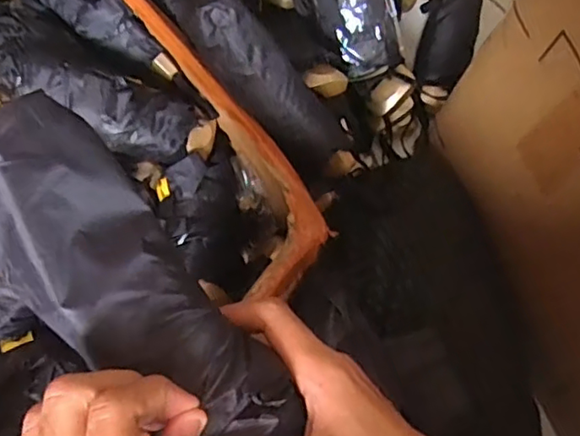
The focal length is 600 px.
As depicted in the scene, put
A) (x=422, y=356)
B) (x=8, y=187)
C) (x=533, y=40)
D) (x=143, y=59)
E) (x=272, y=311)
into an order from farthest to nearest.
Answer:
(x=143, y=59) > (x=422, y=356) > (x=533, y=40) > (x=272, y=311) > (x=8, y=187)

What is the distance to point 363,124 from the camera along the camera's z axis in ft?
2.077

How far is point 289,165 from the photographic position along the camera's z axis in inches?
18.64

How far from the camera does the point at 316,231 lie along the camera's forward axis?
45.0 centimetres

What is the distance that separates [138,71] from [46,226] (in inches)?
12.60

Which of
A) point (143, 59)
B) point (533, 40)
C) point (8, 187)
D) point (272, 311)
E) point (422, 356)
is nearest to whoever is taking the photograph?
point (8, 187)

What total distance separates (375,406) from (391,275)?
0.251m

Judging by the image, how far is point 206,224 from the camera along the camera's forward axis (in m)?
0.527

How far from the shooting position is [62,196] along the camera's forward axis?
247mm

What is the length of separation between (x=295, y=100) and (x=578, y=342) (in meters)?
0.294

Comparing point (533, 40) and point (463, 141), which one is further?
point (463, 141)

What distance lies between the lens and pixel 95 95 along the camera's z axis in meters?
0.484

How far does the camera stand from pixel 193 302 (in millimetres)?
257

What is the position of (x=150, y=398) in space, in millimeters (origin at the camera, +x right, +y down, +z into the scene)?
(-51, 66, 219)

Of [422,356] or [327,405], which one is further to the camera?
[422,356]

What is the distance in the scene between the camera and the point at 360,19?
20.99 inches

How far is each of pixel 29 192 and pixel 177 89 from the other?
32.5 centimetres

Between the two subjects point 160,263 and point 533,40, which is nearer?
point 160,263

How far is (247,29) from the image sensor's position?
0.429 metres

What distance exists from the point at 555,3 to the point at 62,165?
1.035 feet

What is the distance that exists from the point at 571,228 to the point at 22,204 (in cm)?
37.1

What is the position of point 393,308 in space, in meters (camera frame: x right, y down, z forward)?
(0.087, 0.076, 0.506)

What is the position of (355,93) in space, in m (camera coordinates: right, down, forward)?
(0.064, -0.122, 0.592)
